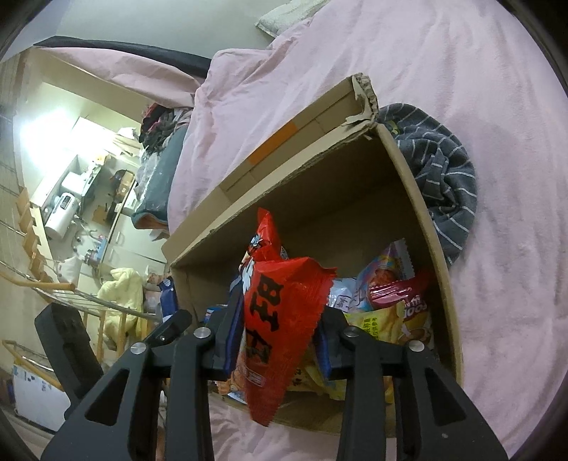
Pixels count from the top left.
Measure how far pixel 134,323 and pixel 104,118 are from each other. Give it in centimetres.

278.6 cm.

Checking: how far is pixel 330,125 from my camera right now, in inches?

10.0 in.

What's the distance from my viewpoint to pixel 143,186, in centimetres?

78.9 cm.

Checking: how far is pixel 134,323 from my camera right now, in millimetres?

1685 mm.

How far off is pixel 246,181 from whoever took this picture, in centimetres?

35.7 cm.

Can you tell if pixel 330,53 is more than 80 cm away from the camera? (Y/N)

N.

